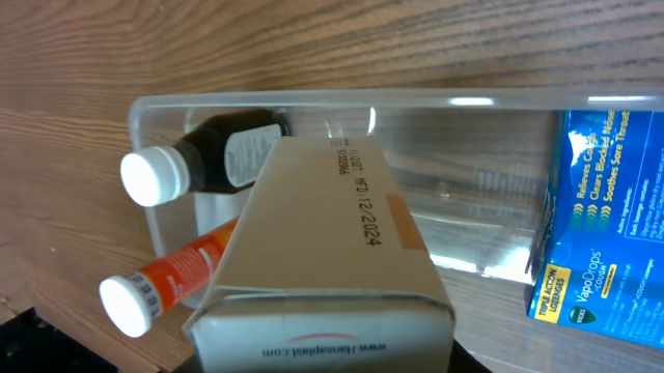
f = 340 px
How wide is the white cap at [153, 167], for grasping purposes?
A grasp on the white cap at [153, 167] requires a jaw opening of about 3.4 centimetres.
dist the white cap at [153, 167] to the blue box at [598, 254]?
From the white cap at [153, 167] to the blue box at [598, 254] it is 21.6 centimetres.
